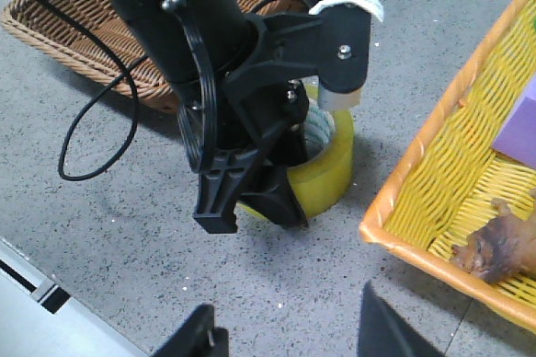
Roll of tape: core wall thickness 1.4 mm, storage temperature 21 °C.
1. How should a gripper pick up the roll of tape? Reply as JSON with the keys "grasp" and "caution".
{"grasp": "Close the jaws on the wall of the roll, with one jaw inside the hole and one outside", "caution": "Hold it firmly enough not to slip, but don't crush the core"}
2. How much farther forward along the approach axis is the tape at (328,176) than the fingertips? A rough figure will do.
Roughly 22 centimeters.
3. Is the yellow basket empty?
No, there are things inside it.
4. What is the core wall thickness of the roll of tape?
The core wall is 1.4 mm thick.
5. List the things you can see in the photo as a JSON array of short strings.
["black robot gripper", "black cable", "roll of yellow tape", "brown wicker basket", "yellow basket with an orange rim", "brown toy", "purple object", "grey speckled surface"]
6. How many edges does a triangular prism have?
Nine edges
